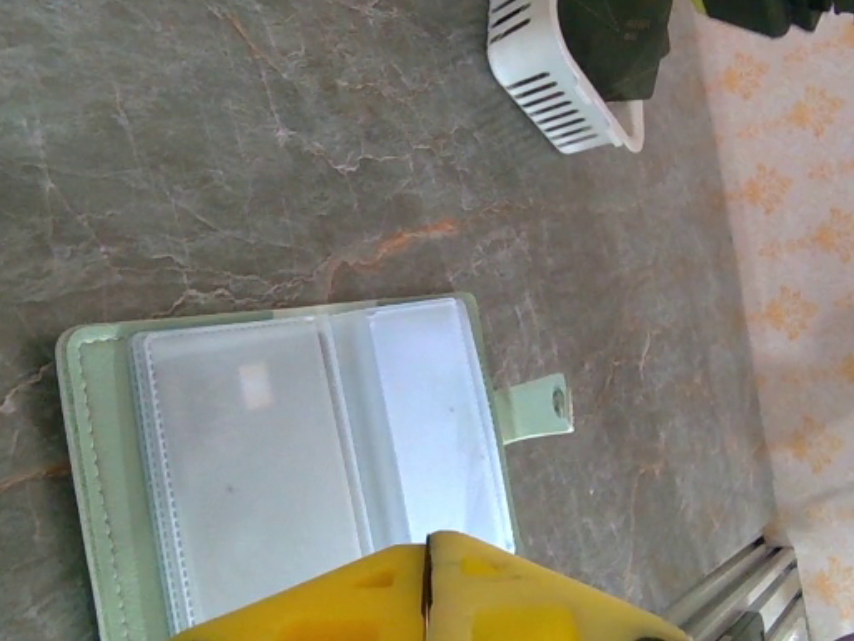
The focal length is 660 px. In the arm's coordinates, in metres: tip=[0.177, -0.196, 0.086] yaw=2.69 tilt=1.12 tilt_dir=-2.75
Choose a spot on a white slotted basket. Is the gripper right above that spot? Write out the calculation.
White slotted basket: at (530, 59)
Spot straight below the gripper: (159, 555)
Error right in the picture ≈ 0.149 m
Error up in the picture ≈ 0.207 m
Picture right, in the arm's axes = (cos(yaw), sin(yaw)) = (cos(2.69), sin(2.69)) = (-0.900, 0.436)
Picture up, in the arm's axes = (-sin(yaw), cos(yaw)) = (-0.436, -0.900)
Move = error right × picture right + error up × picture up = 0.149 × (-0.900, 0.436) + 0.207 × (-0.436, -0.900) = (-0.224, -0.121) m
Target = tip + move = (0.177, -0.196) + (-0.224, -0.121) = (-0.047, -0.317) m
Distance to move = √((-0.224)² + (-0.121)²) = 0.255 m
Lined up (within 0.02 m)? 0.255 ≥ 0.02, so no
